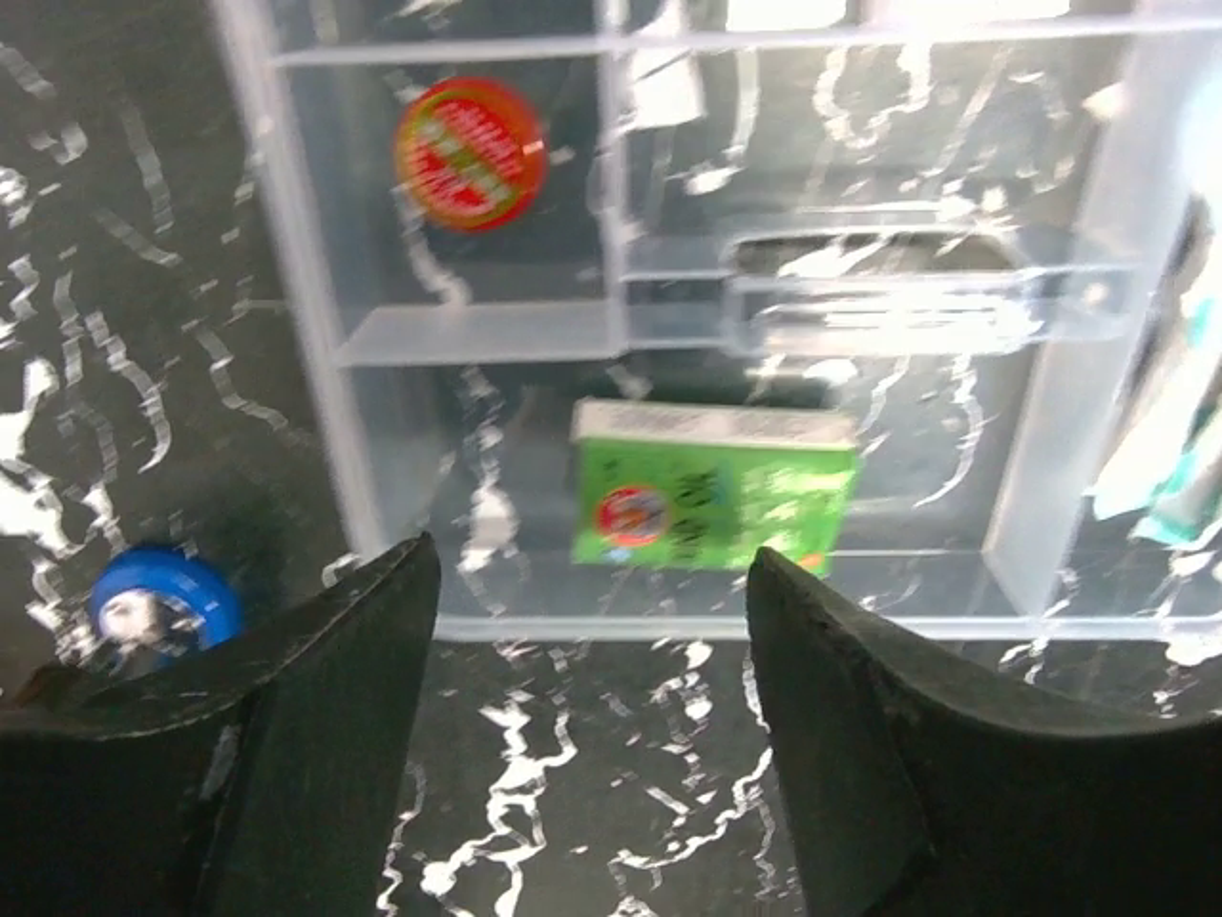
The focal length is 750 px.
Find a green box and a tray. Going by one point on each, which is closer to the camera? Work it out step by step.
Green box: pixel (713, 488), depth ≈ 15.1 cm
Tray: pixel (669, 623), depth ≈ 20.2 cm
Comparison: 15.1 < 20.2
Answer: green box
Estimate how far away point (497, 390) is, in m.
0.168
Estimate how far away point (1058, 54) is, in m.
0.128
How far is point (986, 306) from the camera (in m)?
0.152
